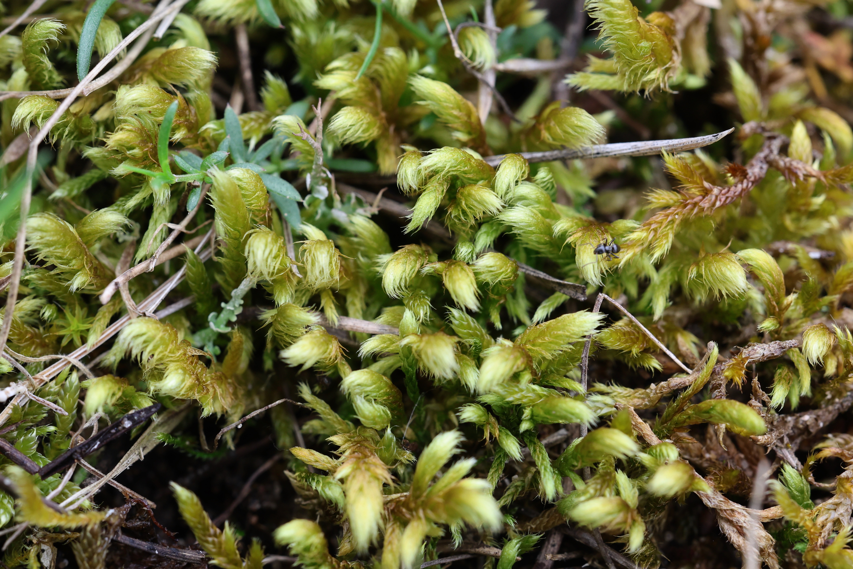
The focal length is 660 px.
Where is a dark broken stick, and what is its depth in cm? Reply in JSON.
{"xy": [98, 440], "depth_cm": 7.4}
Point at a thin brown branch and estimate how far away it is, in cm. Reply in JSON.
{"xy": [619, 148], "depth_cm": 8.9}
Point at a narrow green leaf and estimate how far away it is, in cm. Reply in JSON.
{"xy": [165, 137], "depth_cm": 7.7}
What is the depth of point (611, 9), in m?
0.081
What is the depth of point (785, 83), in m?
0.111
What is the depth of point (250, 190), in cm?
7.9
